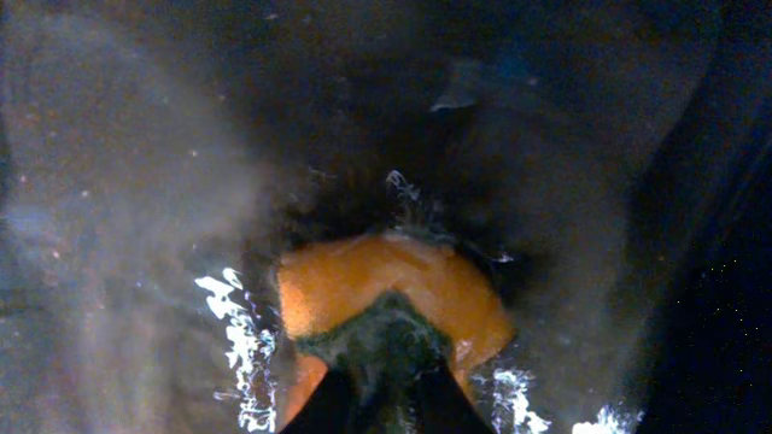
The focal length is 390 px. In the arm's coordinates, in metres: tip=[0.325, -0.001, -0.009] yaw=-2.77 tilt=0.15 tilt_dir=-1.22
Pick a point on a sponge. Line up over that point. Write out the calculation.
Sponge: at (361, 283)
Where the gripper would land: (384, 356)
Offset right in the image ≈ -0.005 m
Offset up in the image ≈ 0.026 m
Image right, in the arm's axes = (cos(yaw), sin(yaw)) = (cos(-2.77), sin(-2.77)) = (-0.932, -0.363)
Image up, in the arm's axes = (-sin(yaw), cos(yaw)) = (0.363, -0.932)
Move = offset right × image right + offset up × image up = -0.005 × (-0.932, -0.363) + 0.026 × (0.363, -0.932) = (0.014, -0.022) m
Goal = tip + move = (0.325, -0.001) + (0.014, -0.022) = (0.339, -0.023) m
Length of the move = √(0.014² + (-0.022)²) = 0.026 m
Lined up already (within 0.02 m)? 0.026 ≥ 0.02, so no
